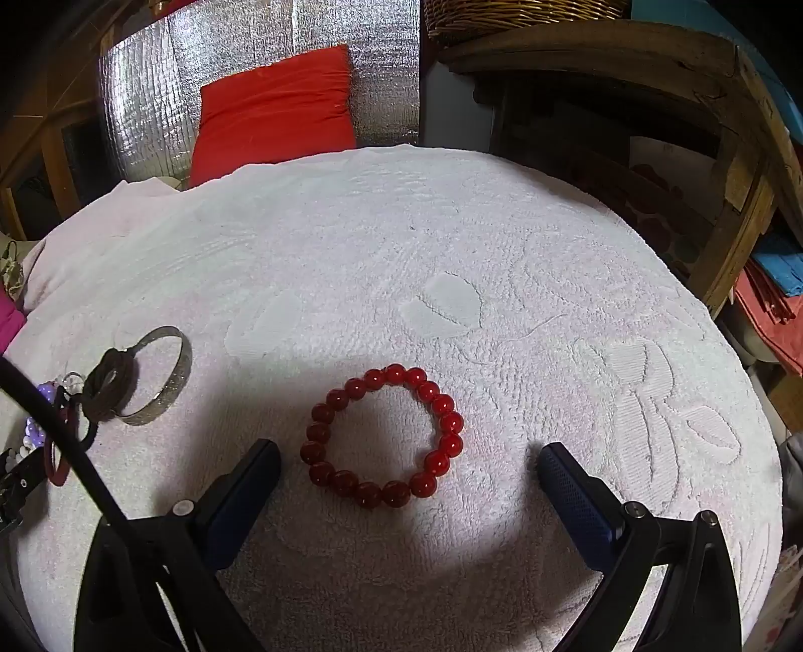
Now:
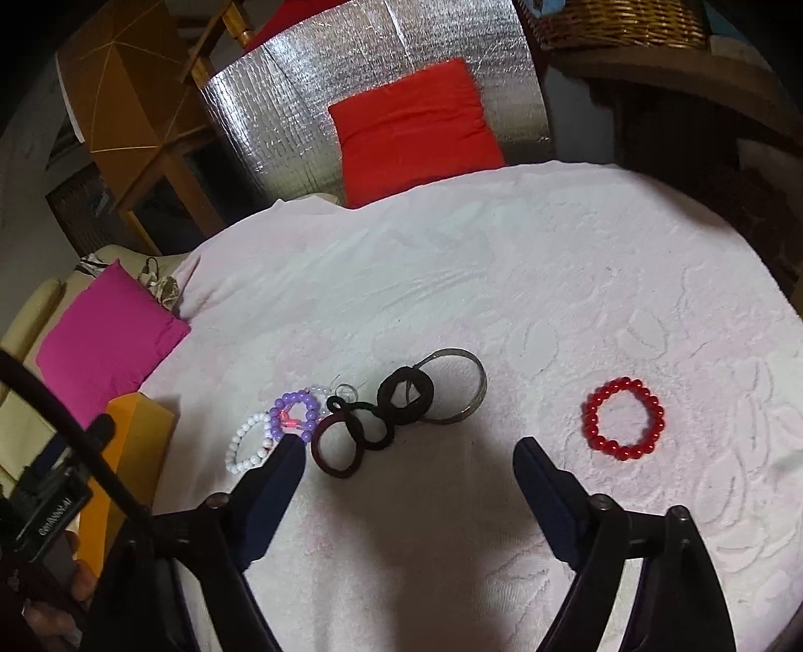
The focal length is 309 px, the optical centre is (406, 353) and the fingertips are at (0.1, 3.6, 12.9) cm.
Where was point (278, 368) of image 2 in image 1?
[53, 358]
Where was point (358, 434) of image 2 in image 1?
[71, 431]
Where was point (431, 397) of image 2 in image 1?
[132, 388]
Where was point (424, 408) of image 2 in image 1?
[116, 400]
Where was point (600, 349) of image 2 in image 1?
[368, 325]
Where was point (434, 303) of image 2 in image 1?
[180, 276]
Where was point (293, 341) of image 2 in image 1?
[69, 328]
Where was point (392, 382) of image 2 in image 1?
[102, 370]
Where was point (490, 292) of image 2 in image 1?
[241, 259]
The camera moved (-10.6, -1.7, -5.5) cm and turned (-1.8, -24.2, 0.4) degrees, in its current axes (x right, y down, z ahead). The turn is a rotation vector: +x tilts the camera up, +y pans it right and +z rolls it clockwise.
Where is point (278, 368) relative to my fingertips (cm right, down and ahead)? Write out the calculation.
Same point in image 1: (53, 358)
Lens distortion: too large to triangulate
Estimated depth: about 31.6 cm
Right of the camera: about -13.9 cm
Down from the camera: about 1.7 cm
From the fingertips = (right, down, depth) - fingertips = (-13.9, 1.7, 31.6) - (0.1, 3.6, 12.9) = (-14.0, -1.9, 18.7) cm
Would closing now pinch that exact spot? no
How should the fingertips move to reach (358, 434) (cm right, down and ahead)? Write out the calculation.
Same point in image 1: (71, 431)
Lens distortion: too large to triangulate
Estimated depth: about 22.4 cm
Right of the camera: about -3.6 cm
Down from the camera: about 6.1 cm
From the fingertips = (right, down, depth) - fingertips = (-3.6, 6.1, 22.4) - (0.1, 3.6, 12.9) = (-3.7, 2.5, 9.5) cm
Would closing now pinch that exact spot? no
